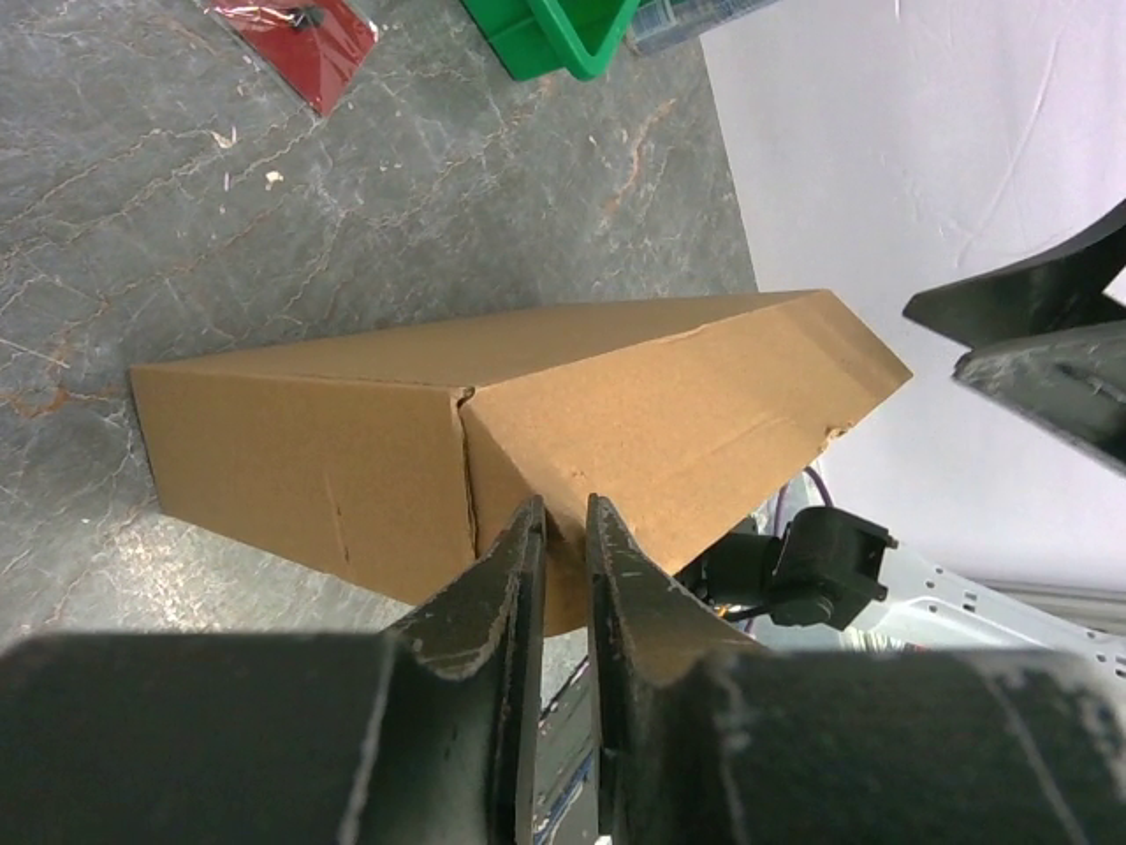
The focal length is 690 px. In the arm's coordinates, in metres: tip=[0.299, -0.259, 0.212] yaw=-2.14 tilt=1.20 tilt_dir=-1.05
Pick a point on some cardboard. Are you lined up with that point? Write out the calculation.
Cardboard: pixel (370, 458)
Spot straight below the gripper: (562, 514)
Offset right in the image ≈ -0.011 m
Offset up in the image ≈ 0.014 m
Image right, in the arm's axes = (cos(yaw), sin(yaw)) = (cos(-2.14), sin(-2.14)) = (-0.539, -0.842)
Image up, in the arm's axes = (-sin(yaw), cos(yaw)) = (0.842, -0.539)
Move = offset right · image right + offset up · image up = -0.011 · (-0.539, -0.842) + 0.014 · (0.842, -0.539) = (0.018, 0.002) m
Goal = tip + move = (0.299, -0.259) + (0.018, 0.002) = (0.317, -0.257) m
Distance to move = √(0.018² + 0.002²) = 0.018 m
Lined up (within 0.02 m)? 0.018 < 0.02, so yes
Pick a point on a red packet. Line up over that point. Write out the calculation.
Red packet: pixel (319, 43)
Spot straight below the gripper: (562, 514)
Offset right in the image ≈ 0.047 m, ignoring height (the point only appears left of the landing spot because of the viewpoint)
Offset up in the image ≈ 0.224 m
Image right, in the arm's axes = (cos(yaw), sin(yaw)) = (cos(-2.14), sin(-2.14)) = (-0.539, -0.842)
Image up, in the arm's axes = (-sin(yaw), cos(yaw)) = (0.842, -0.539)
Move = offset right · image right + offset up · image up = 0.047 · (-0.539, -0.842) + 0.224 · (0.842, -0.539) = (0.163, -0.160) m
Goal = tip + move = (0.299, -0.259) + (0.163, -0.160) = (0.462, -0.419) m
Distance to move = √(0.163² + (-0.160)²) = 0.228 m
Lined up before the move (within 0.02 m)? 0.228 ≥ 0.02, so no
